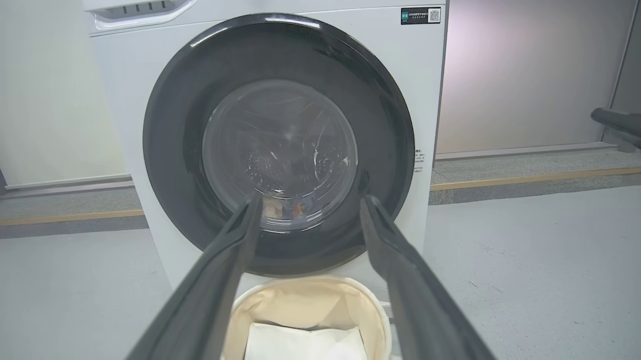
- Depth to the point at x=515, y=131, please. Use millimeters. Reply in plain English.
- The point at x=515, y=131 has a depth from the camera of 1369 millimeters.
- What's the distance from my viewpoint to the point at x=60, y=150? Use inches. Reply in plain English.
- The estimated depth of the point at x=60, y=150 from the camera is 48.9 inches.
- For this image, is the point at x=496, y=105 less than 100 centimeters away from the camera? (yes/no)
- No
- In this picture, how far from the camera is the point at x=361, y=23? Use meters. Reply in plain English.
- Along the camera's viewing axis, the point at x=361, y=23 is 0.386 meters out.
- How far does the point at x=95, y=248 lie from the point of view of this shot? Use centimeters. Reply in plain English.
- The z-distance from the camera to the point at x=95, y=248 is 108.8 centimeters.
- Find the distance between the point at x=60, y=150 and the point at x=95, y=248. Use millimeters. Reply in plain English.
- The actual distance between the point at x=60, y=150 and the point at x=95, y=248 is close to 605 millimeters.
